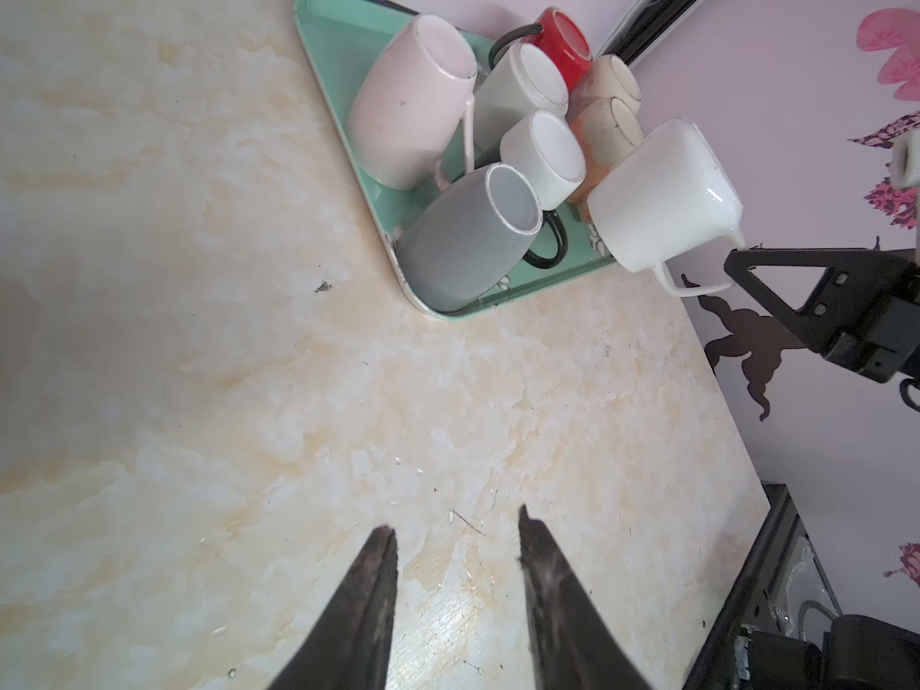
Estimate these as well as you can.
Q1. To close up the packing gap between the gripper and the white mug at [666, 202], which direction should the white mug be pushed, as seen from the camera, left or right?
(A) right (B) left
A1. (B) left

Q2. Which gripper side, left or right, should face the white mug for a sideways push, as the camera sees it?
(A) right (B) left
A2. (A) right

